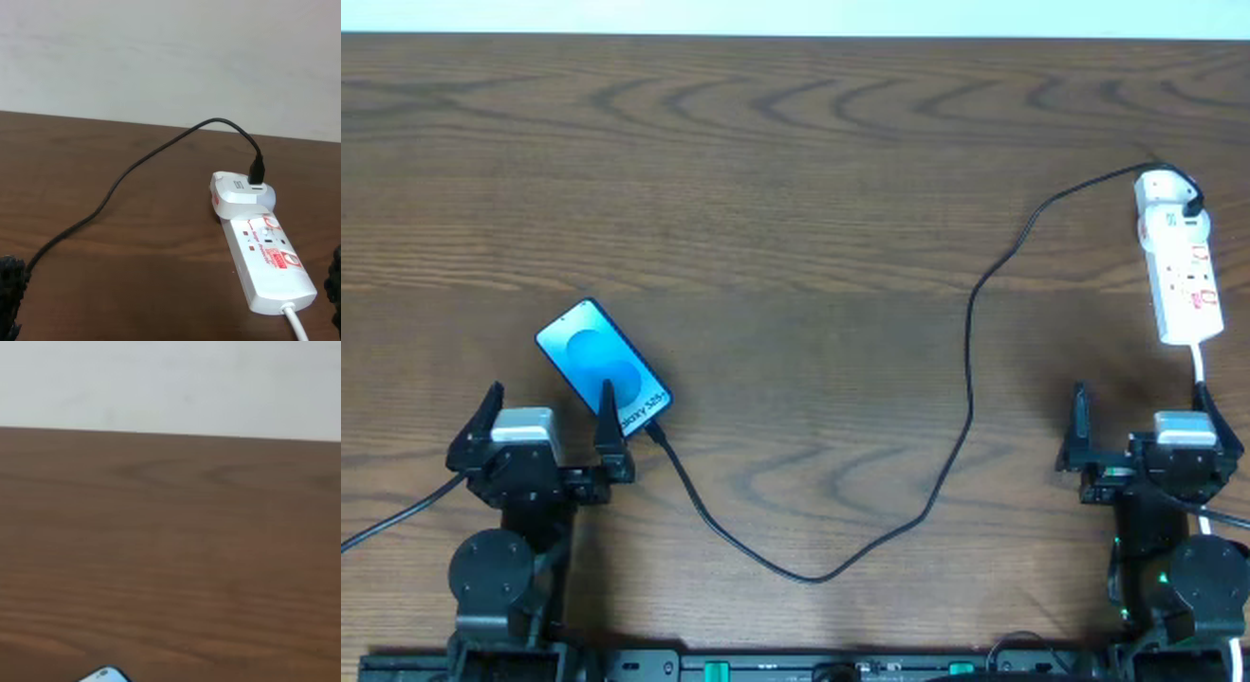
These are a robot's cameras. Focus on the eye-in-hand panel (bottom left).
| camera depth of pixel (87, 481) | 0.507 m |
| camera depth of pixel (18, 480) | 0.503 m |
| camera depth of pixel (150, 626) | 0.343 m |
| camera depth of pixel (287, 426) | 0.614 m |
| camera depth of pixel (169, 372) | 0.580 m |
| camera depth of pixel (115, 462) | 0.548 m |
